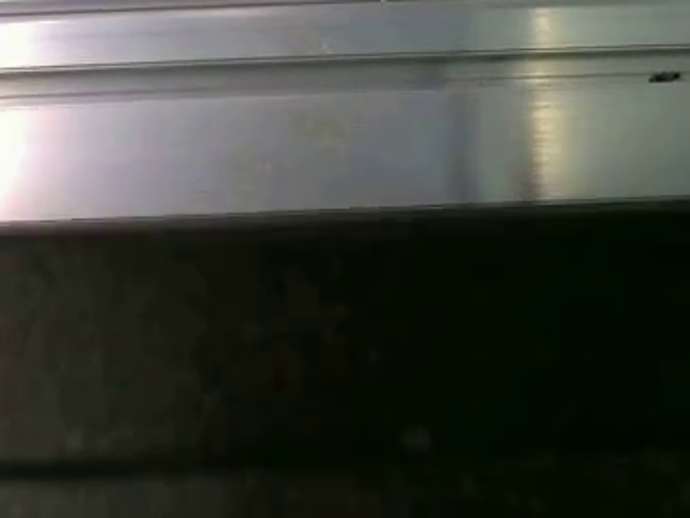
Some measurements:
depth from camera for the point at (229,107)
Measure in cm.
Maybe 20.1 cm.

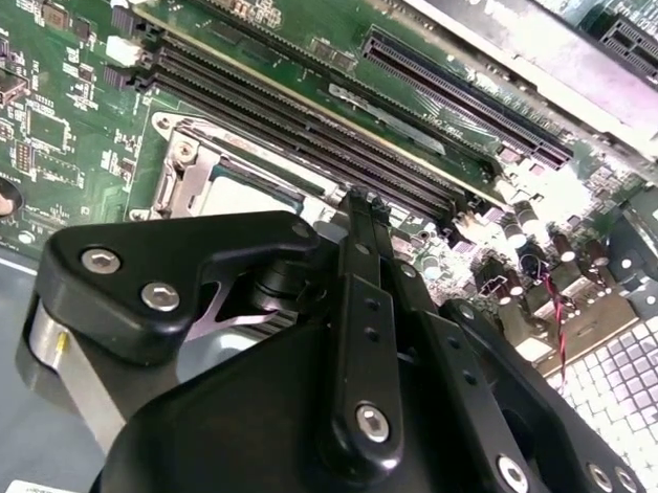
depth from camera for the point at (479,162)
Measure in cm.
Maybe 16.4 cm.

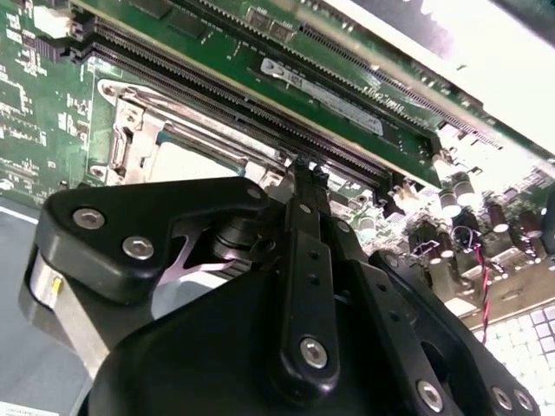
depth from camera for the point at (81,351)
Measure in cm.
Maybe 6.9 cm.

